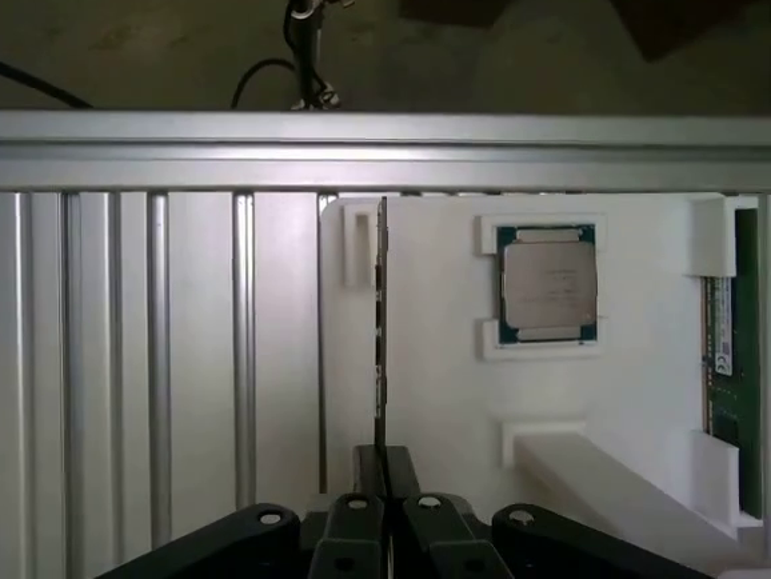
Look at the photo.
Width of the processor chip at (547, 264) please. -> 4cm
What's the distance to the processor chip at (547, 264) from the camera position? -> 23cm
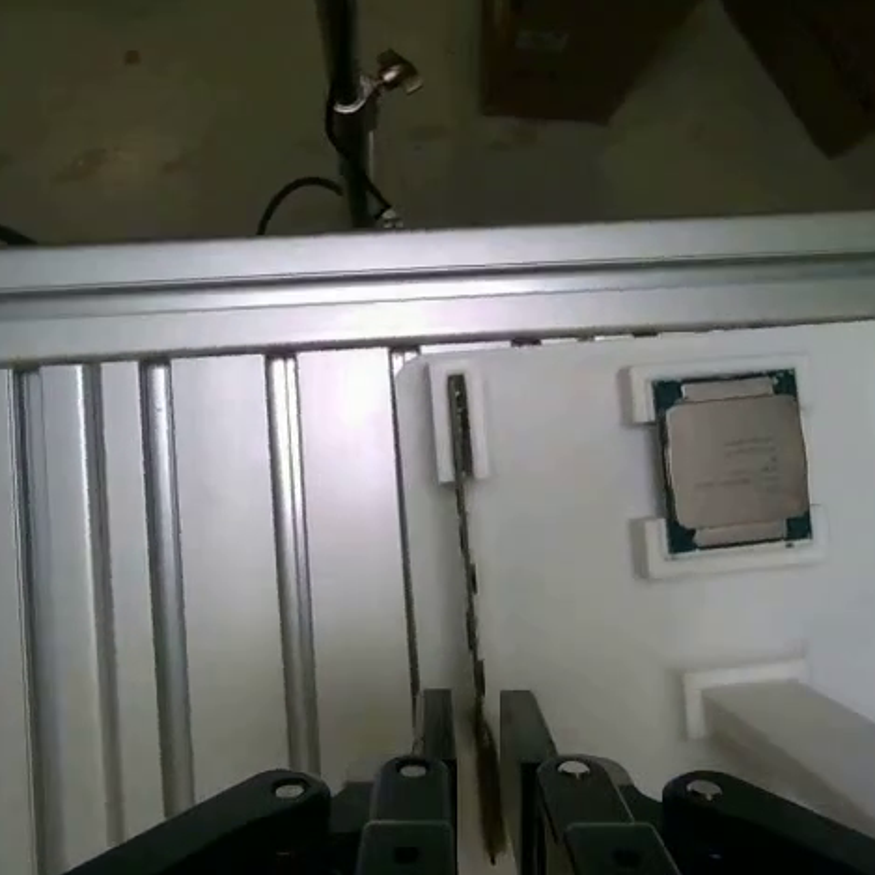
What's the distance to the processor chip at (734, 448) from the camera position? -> 22cm
